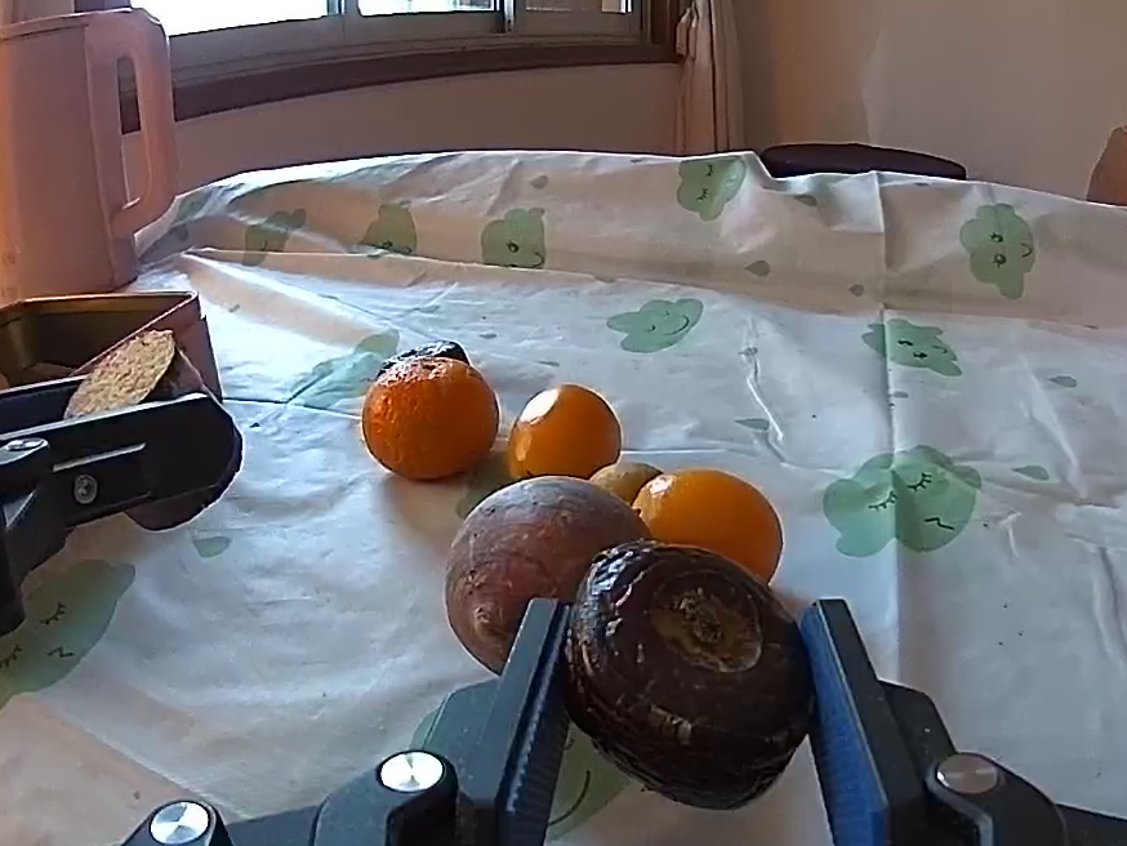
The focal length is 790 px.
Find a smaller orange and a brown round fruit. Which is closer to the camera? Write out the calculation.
Smaller orange: pixel (689, 507), depth ≈ 19.1 cm
Brown round fruit: pixel (525, 542), depth ≈ 15.7 cm
Compare the depths: 15.7 < 19.1
Closer to the camera: brown round fruit
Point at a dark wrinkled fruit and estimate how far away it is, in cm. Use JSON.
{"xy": [689, 682], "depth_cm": 9.8}
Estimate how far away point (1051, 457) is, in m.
0.271
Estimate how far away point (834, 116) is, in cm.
249.1
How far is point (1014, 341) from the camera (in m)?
0.379
